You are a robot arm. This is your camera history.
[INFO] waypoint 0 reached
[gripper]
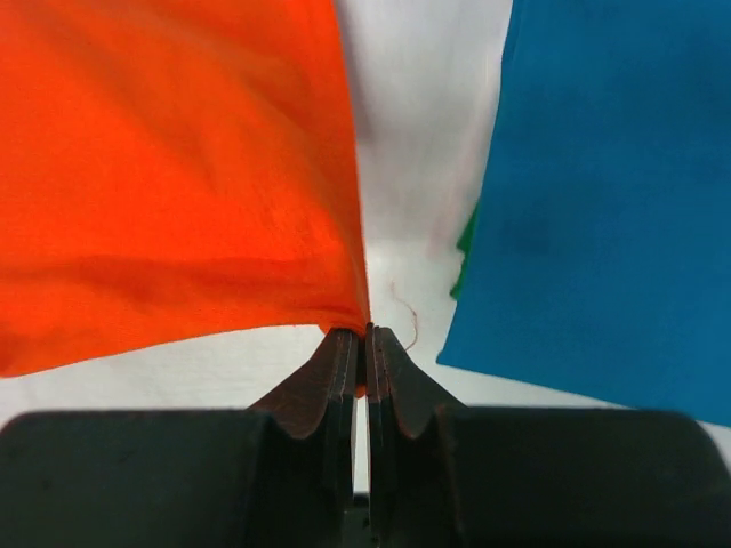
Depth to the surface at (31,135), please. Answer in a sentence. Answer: The range from the camera to the surface at (31,135) is 233 mm.
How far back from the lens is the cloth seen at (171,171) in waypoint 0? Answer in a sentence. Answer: From the look of it, the cloth seen at (171,171) in waypoint 0 is 226 mm from the camera.
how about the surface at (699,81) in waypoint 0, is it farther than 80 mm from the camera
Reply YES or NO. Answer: YES
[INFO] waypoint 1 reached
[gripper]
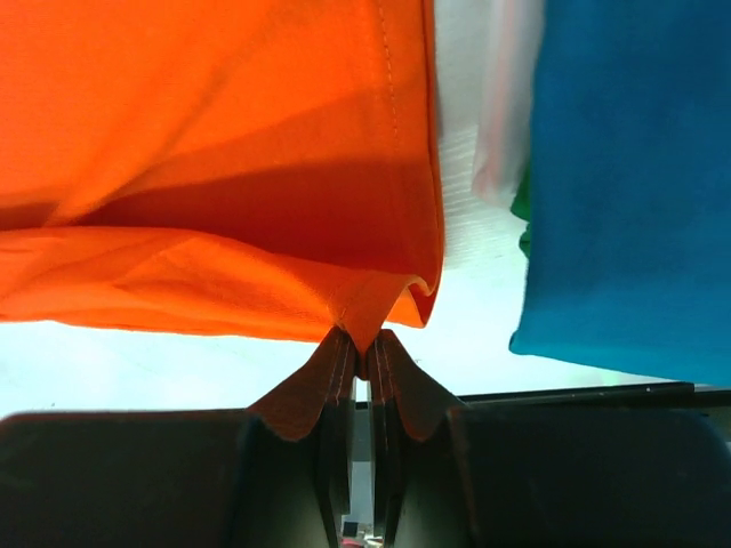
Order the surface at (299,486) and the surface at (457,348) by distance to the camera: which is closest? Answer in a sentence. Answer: Measured from the camera, the closer of the surface at (299,486) and the surface at (457,348) is the surface at (299,486).
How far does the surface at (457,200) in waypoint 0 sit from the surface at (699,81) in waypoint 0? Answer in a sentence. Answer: Between the surface at (699,81) in waypoint 0 and the surface at (457,200) in waypoint 0, the distance is 119 mm.
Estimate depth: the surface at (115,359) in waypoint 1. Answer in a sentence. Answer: The surface at (115,359) in waypoint 1 is at a depth of 367 mm.
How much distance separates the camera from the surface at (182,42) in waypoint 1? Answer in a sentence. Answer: The camera's distance to the surface at (182,42) in waypoint 1 comes out to 141 mm.
